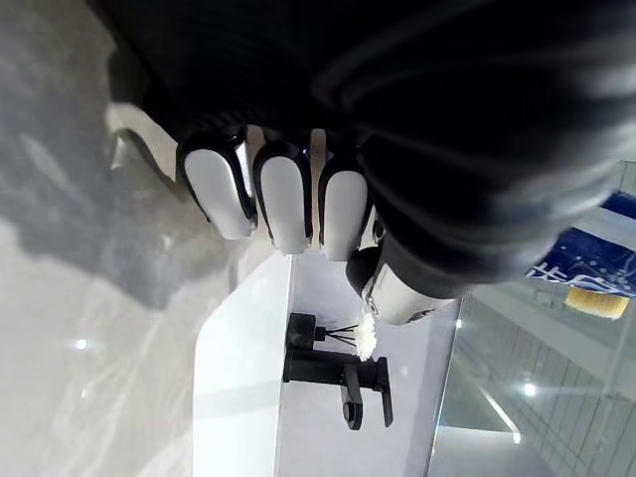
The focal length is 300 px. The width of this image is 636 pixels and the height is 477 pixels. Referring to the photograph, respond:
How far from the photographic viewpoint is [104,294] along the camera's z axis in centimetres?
7.1

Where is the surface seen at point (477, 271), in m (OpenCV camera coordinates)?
(0.034, 0.005, 0.071)

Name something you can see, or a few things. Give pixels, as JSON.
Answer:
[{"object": "tube", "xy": [586, 265]}]

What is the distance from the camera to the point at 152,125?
0.265ft

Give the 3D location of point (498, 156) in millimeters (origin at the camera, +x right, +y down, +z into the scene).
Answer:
(28, -16, 52)

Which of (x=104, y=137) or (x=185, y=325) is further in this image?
(x=185, y=325)

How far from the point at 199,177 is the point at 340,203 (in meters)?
0.04

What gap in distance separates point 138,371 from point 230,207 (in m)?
0.06

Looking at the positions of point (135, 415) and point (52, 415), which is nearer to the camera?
point (52, 415)

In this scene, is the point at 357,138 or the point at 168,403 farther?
the point at 168,403

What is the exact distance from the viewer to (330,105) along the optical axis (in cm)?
6.8

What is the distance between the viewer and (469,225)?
0.06m

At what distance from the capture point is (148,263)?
0.09m

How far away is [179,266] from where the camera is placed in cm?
10.6

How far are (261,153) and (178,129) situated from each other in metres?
0.03

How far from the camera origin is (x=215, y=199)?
98mm

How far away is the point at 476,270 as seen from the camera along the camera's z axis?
2.77 inches
